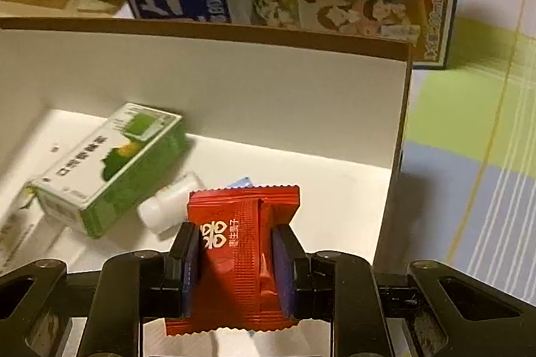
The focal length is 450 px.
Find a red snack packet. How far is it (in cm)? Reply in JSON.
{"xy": [234, 295], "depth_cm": 12.0}
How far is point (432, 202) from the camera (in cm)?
28.7
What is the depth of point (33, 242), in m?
0.302
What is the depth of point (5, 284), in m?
0.079
